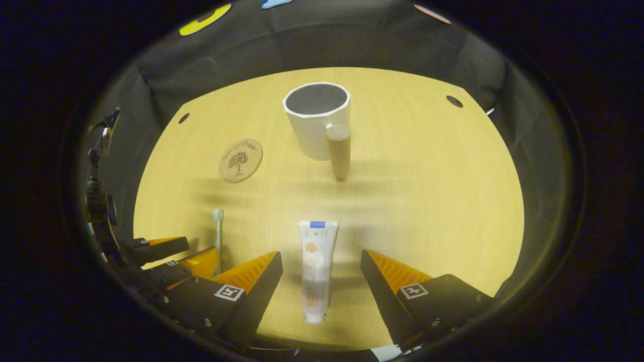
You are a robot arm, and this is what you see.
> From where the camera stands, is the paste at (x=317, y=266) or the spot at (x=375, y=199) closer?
the paste at (x=317, y=266)
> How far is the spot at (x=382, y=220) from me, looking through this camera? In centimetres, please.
20.2 cm
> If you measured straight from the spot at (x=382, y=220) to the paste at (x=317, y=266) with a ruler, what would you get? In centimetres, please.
10.7 cm
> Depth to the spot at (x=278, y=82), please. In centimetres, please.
36.9 cm
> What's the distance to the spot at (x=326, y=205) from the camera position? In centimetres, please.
21.7 cm
